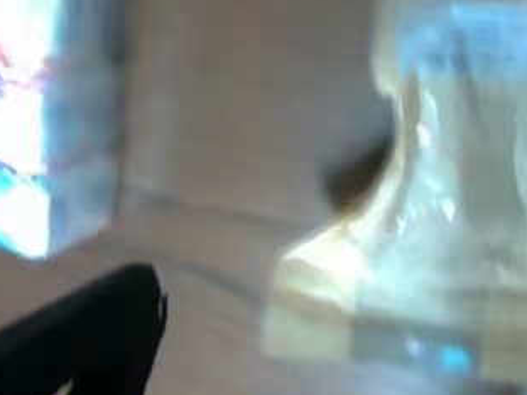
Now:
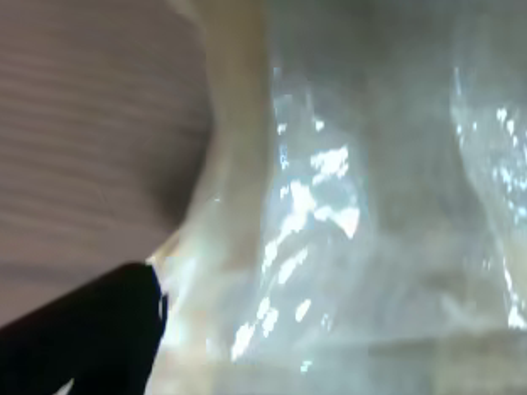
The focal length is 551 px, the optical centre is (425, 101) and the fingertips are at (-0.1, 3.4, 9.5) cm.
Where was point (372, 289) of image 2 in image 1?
[455, 252]
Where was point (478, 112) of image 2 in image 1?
out of view
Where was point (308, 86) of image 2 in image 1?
[439, 136]
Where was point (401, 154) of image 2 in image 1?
[482, 176]
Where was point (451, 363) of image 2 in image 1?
[496, 305]
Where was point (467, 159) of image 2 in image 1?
[520, 184]
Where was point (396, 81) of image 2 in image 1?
[485, 137]
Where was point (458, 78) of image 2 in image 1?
[520, 136]
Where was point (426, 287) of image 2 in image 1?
[487, 256]
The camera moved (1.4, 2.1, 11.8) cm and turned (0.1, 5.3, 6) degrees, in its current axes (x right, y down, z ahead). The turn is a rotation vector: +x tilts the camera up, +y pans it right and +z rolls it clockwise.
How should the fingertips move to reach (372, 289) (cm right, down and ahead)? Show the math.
Same point in image 1: (455, 252)
Lens distortion: small
With the camera's turn undone = (455, 252) rotated by (-0.1, -5.3, -6) degrees = (420, 251)
Disparity in x = 420 - 372 = 48 px
Pixels from centre = 420 - 425 = -5 px
Depth = (focal length · move right - pixels from centre · move ahead) / disparity = (551 · 1.4 - (-5) · 11.8) / 48 = (771.4 - (-59)) / 48 = 830.4 / 48 = 17.3 cm
Right of the camera = (x - centre x) · depth / focal length = (372 - 425) · 17.3 / 551 = -1.7 cm
Down from the camera = (y - centre y) · depth / focal length = (289 - 101) · 17.3 / 551 = 5.9 cm
From the fingertips = (right, down, depth) - fingertips = (-1.7, 5.9, 17.3) - (-0.1, 3.4, 9.5) = (-1.6, 2.5, 7.8) cm
Would closing now pinch that exact spot? no
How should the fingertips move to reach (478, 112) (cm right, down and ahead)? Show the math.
Same point in image 1: out of view, so can't triangulate
Estimated depth ≈ 16.1 cm
Right of the camera = (x - centre x) · depth / focal length = (478 - 425) · 16.1 / 551 = 1.5 cm
Down from the camera = (y - centre y) · depth / focal length = (112 - 101) · 16.1 / 551 = 0.3 cm
From the fingertips = (right, down, depth) - fingertips = (1.5, 0.3, 16.1) - (-0.1, 3.4, 9.5) = (1.6, -3.1, 6.6) cm
Would closing now pinch that exact spot? no
